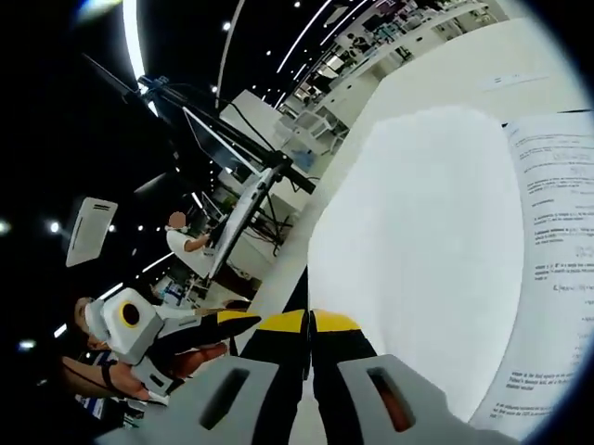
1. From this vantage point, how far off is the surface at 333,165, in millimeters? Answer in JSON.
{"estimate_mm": 508}
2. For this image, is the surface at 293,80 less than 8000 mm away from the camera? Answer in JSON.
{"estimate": true}
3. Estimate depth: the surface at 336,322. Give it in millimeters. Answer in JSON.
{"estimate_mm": 94}
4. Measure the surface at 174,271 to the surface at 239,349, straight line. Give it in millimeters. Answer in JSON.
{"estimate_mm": 5404}
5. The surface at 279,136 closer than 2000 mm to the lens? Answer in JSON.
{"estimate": false}
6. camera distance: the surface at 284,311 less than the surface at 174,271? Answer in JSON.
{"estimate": true}
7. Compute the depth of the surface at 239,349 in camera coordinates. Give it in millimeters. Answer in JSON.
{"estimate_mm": 341}
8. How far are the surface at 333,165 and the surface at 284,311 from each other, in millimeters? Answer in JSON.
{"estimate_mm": 388}
